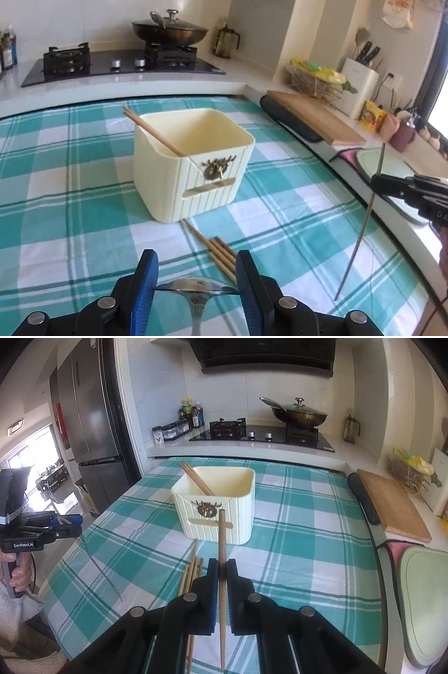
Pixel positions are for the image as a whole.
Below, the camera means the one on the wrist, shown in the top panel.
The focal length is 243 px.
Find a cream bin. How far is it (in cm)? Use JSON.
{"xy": [193, 167], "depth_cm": 31.7}
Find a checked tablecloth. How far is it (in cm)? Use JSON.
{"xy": [48, 218], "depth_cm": 33.9}
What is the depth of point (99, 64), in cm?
76.8
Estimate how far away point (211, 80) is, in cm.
77.9
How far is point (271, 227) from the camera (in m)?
0.410
